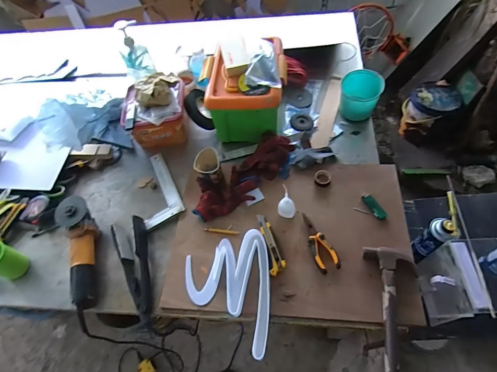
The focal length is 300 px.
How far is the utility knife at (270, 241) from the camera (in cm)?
77.4
